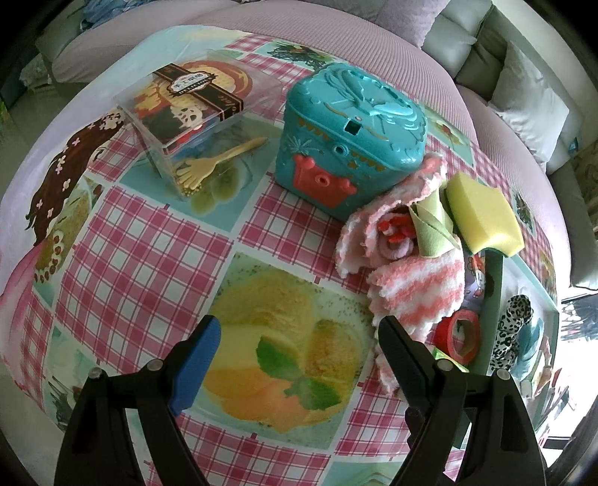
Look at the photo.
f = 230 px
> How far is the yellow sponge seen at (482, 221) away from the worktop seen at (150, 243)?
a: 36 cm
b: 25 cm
b: 25 cm
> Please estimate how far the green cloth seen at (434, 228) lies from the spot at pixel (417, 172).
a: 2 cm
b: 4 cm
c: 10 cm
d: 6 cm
b: 4 cm
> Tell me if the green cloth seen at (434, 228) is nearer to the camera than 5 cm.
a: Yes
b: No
b: No
